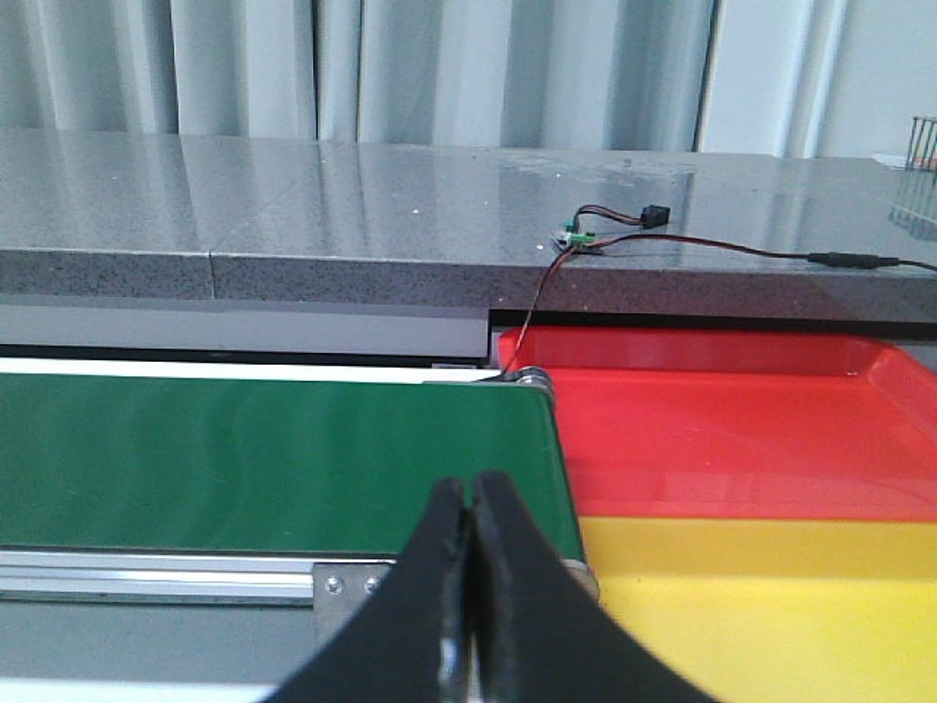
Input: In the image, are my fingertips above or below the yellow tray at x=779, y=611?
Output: above
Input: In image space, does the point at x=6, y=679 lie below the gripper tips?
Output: yes
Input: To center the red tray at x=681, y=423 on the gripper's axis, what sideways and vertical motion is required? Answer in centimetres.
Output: 15.1 right; 17.3 down
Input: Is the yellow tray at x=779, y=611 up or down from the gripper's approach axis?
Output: down
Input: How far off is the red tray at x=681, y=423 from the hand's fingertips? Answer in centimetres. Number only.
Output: 43.5
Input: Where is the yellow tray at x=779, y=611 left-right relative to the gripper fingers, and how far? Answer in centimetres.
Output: 15.0 right
